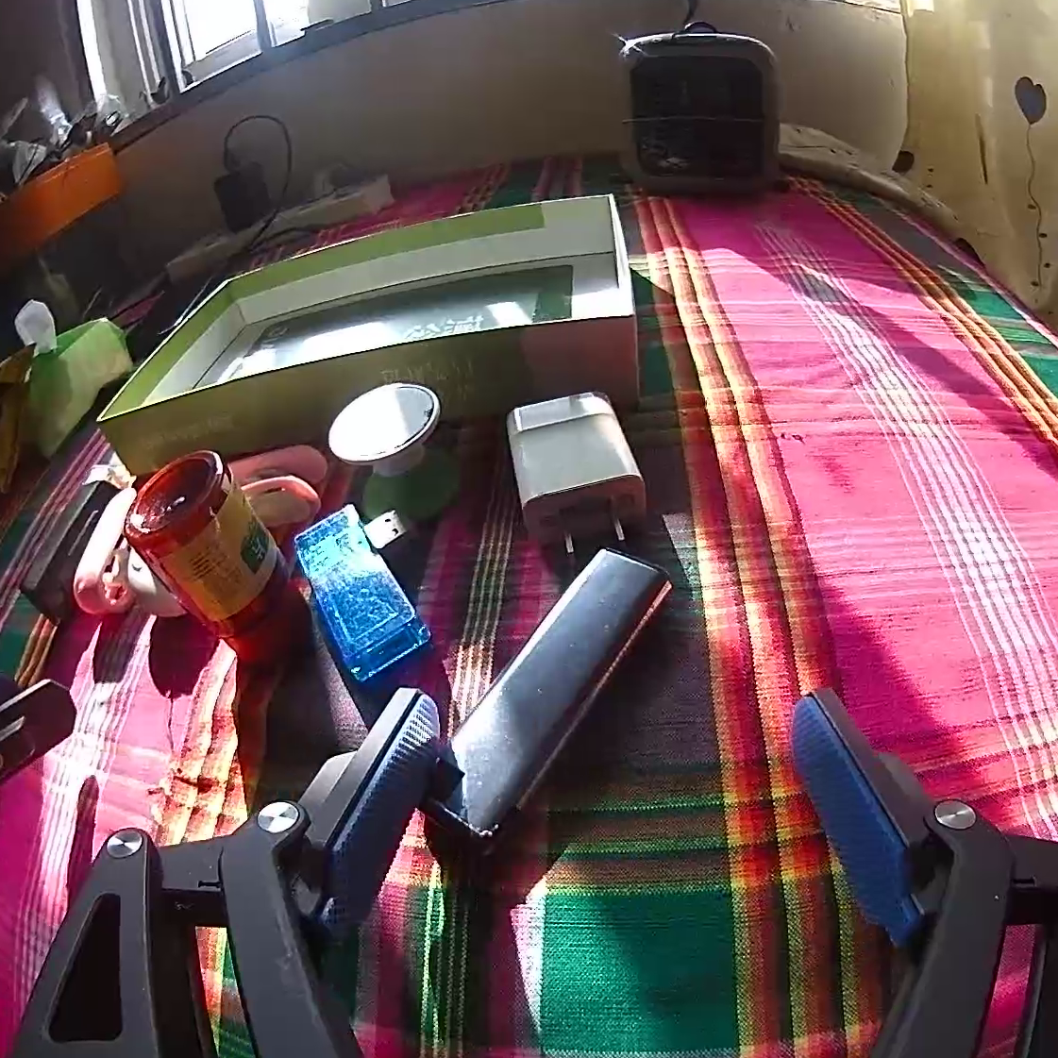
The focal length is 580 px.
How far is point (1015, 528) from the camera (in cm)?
15.0
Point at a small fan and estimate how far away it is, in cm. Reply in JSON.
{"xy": [699, 113], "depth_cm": 32.8}
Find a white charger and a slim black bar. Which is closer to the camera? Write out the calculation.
White charger: pixel (577, 472), depth ~ 15.1 cm
Slim black bar: pixel (558, 689), depth ~ 12.2 cm
Compare the depths: 12.2 < 15.1
Closer to the camera: slim black bar
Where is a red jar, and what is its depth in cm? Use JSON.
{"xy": [204, 547], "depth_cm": 10.7}
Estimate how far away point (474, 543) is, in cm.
16.4
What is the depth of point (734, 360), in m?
0.21
